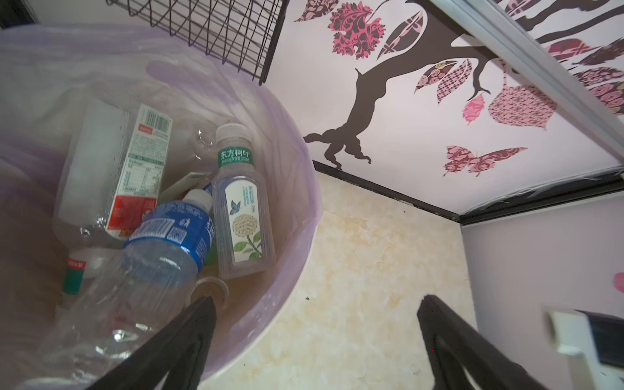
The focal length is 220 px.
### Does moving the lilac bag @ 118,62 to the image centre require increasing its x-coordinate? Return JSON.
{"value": "yes"}

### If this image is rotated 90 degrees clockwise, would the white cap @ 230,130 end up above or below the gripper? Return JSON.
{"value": "above"}

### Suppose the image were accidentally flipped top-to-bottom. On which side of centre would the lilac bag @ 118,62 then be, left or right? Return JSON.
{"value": "left"}

